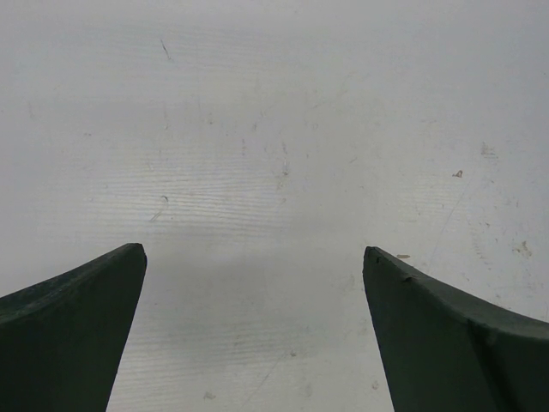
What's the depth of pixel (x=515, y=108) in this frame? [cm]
35.5 centimetres.
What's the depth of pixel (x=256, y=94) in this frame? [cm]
30.0 centimetres.
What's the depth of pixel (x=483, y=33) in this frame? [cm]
35.2 centimetres.
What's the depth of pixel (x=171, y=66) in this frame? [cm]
28.7 centimetres.
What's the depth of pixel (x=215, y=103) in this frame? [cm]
29.3 centimetres.
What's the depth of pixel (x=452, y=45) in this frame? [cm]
34.4 centimetres.
